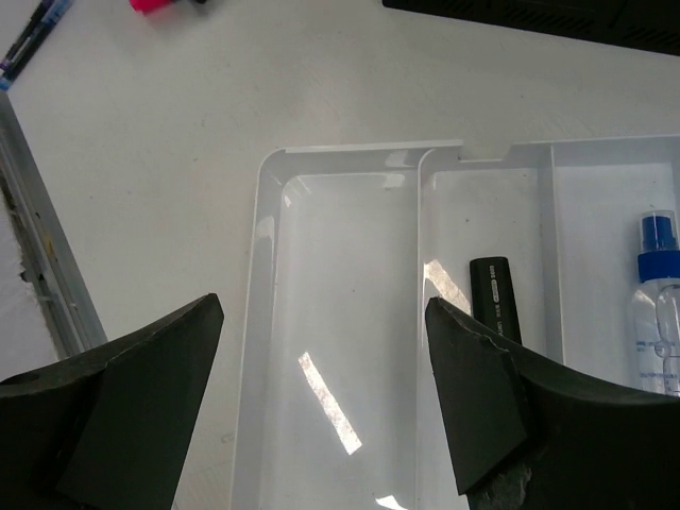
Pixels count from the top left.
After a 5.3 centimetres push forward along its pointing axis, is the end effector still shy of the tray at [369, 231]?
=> yes
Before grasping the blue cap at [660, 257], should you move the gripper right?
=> yes
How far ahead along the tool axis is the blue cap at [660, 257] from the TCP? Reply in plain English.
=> The approach depth from the fingertips to the blue cap at [660, 257] is about 6.8 centimetres.
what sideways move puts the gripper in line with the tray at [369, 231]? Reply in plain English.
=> Lining my fingers up with the tray at [369, 231] takes a sideways move of 2.6 centimetres to the right.
